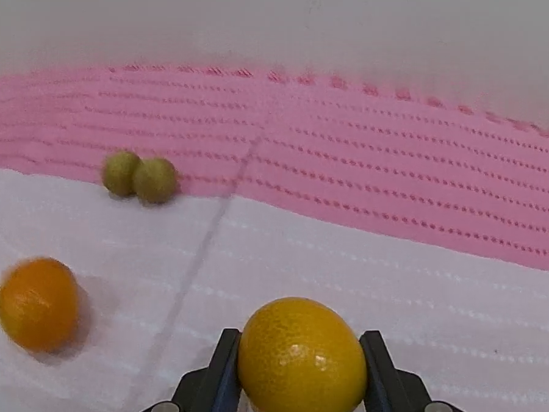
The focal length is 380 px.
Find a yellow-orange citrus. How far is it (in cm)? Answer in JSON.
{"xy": [301, 362], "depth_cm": 9.5}
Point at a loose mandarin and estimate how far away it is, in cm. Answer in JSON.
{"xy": [35, 312], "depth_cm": 11.2}
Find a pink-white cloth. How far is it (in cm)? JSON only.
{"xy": [486, 296], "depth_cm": 16.7}
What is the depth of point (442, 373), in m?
0.14
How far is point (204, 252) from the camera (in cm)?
17.0
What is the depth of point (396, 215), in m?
0.20
